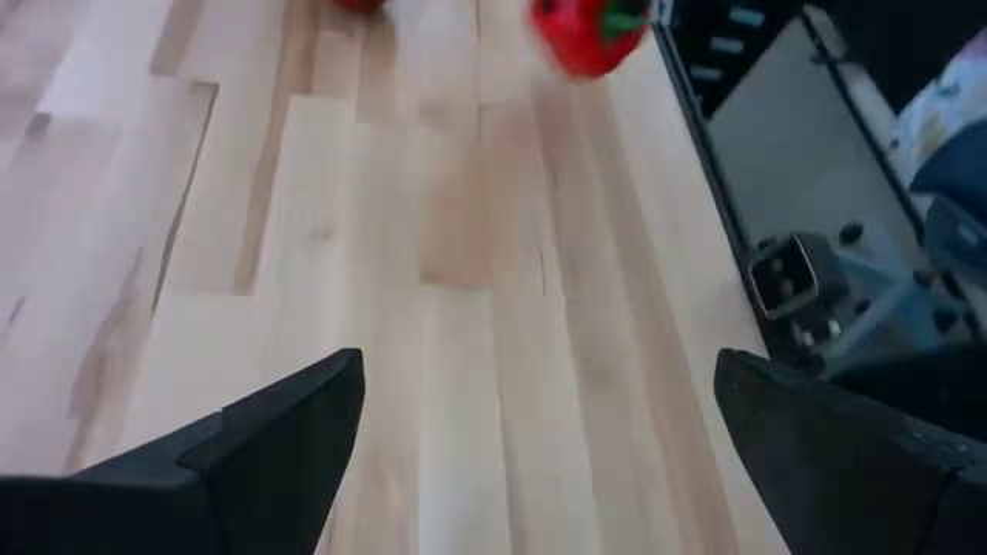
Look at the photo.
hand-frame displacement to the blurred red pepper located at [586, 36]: 4.3cm to the right, 9.3cm up, 23.6cm forward
